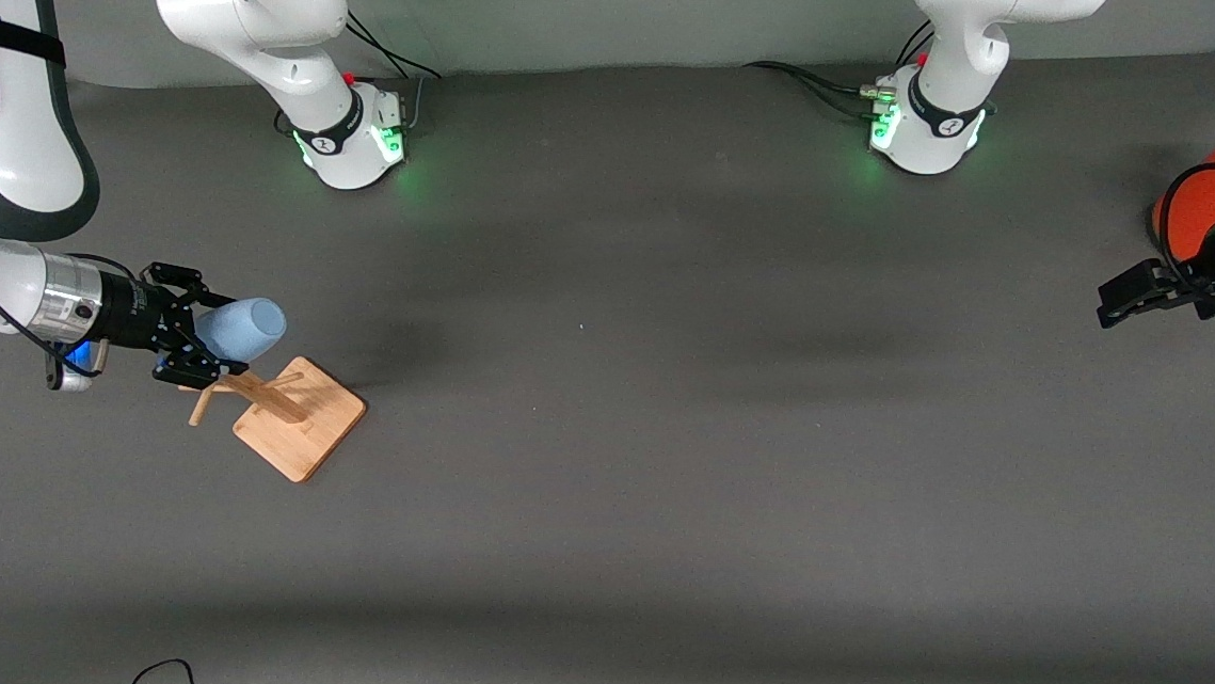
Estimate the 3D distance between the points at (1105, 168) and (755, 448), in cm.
81.1
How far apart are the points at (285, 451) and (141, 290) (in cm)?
40.7
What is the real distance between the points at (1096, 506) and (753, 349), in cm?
54.2
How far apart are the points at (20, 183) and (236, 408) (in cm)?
62.2
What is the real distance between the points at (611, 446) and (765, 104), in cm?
71.3
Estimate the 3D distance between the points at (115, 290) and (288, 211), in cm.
60.2
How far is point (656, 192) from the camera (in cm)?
122.2
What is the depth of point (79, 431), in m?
1.13
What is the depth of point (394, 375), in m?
1.14
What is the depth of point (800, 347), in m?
1.12
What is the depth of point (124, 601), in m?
1.03
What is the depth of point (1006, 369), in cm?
108.9
